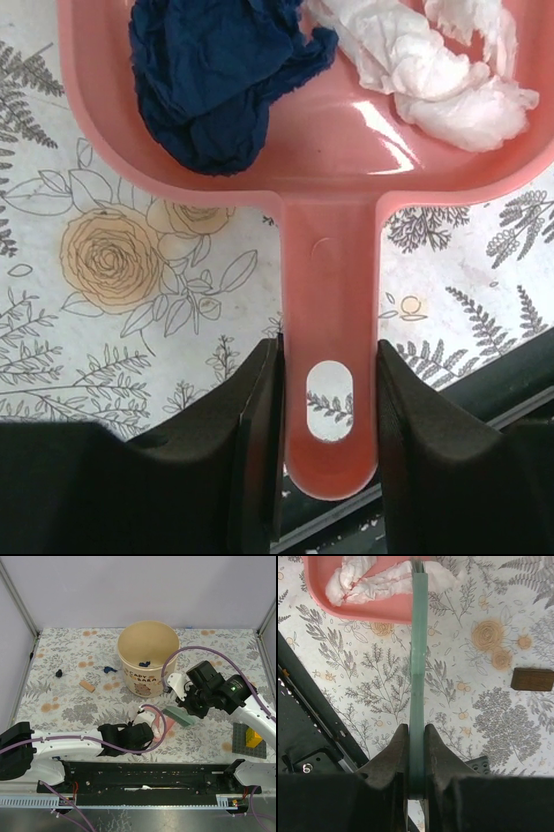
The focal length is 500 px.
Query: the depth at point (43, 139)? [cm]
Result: 19 cm
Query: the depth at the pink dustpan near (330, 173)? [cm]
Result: 16 cm
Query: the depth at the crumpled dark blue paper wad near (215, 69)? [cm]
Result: 14 cm
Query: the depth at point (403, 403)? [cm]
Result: 9 cm
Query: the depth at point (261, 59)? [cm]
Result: 14 cm
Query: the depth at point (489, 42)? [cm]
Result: 14 cm
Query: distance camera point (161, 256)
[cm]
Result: 20 cm
